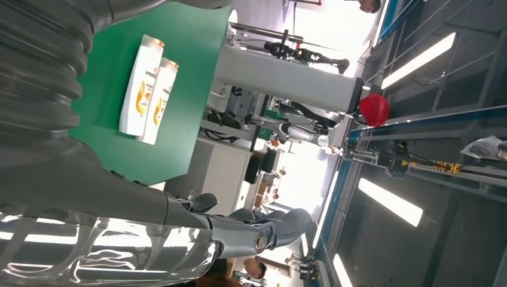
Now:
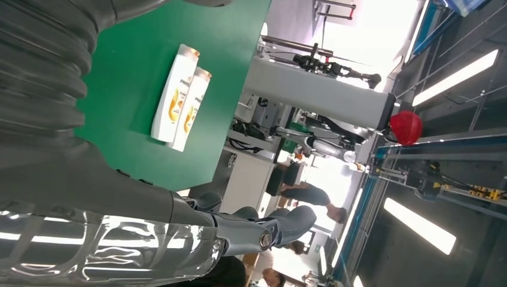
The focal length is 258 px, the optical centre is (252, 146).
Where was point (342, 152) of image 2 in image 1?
[316, 137]
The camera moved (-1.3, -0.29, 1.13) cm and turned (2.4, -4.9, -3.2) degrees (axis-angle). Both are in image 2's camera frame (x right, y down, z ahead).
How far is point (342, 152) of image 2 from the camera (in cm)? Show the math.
Match in image 1: (316, 137)
Lens distortion: small
Corrected for the turn = (316, 137) rotated by (-2.4, 4.9, 3.2) degrees = (340, 152)
Disparity in x = 340 - 342 = -2 px, too small to triangulate
Depth by eye ≈ 175.2 cm
